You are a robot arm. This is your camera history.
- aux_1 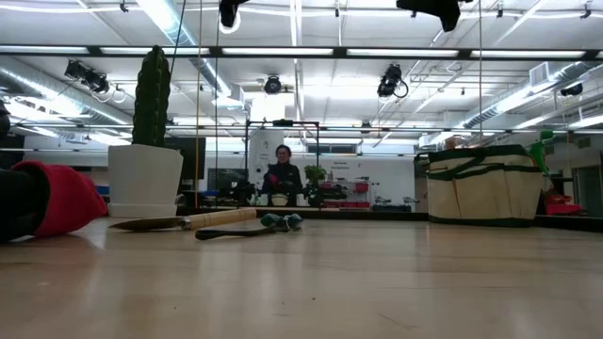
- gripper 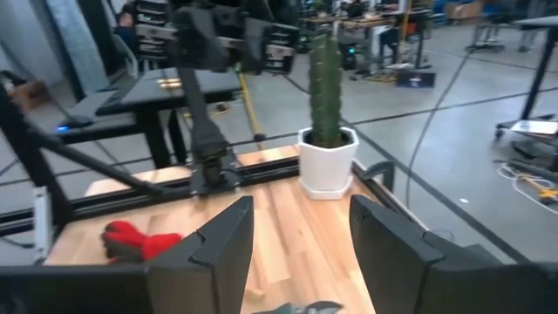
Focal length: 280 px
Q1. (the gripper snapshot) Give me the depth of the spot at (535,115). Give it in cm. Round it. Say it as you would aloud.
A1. two hundred eighty centimetres

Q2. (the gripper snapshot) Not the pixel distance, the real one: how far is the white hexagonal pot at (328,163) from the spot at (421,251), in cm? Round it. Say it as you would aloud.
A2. fifty-five centimetres

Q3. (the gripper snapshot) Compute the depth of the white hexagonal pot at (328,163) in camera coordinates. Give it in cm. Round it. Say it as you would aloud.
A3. sixty-one centimetres

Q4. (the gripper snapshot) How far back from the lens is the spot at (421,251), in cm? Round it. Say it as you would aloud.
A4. six centimetres

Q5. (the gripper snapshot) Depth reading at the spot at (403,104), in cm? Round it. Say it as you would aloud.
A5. three hundred sixty-seven centimetres

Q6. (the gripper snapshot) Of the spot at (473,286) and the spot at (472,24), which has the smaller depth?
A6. the spot at (473,286)

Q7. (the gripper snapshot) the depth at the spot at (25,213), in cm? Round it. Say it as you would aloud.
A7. sixty-nine centimetres

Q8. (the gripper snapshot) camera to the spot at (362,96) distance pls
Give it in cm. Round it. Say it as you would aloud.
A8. four hundred six centimetres

